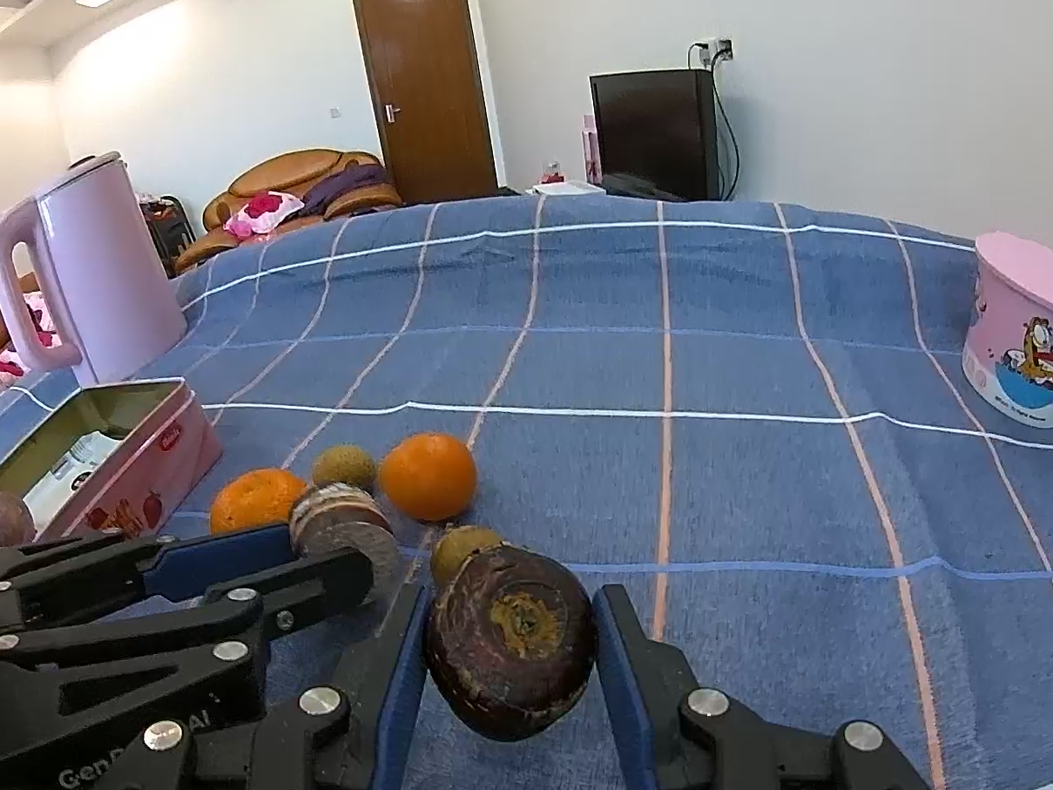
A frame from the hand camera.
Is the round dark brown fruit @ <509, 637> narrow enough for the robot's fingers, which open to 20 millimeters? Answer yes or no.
No.
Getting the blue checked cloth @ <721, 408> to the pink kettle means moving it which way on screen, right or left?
Left.
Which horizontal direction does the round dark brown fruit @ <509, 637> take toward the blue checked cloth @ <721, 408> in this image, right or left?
Right.
